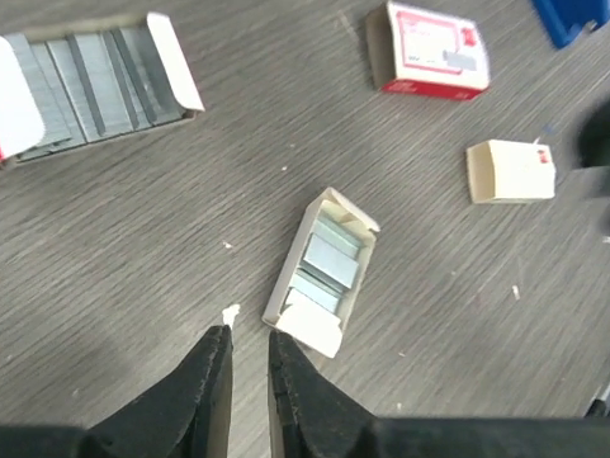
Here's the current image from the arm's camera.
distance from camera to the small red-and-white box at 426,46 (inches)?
10.4 inches

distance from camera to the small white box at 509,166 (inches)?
11.4 inches

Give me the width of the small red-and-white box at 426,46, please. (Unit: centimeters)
4.1 centimeters

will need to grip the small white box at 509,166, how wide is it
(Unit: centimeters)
3.2 centimeters

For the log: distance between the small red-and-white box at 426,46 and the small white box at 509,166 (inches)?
3.1 inches

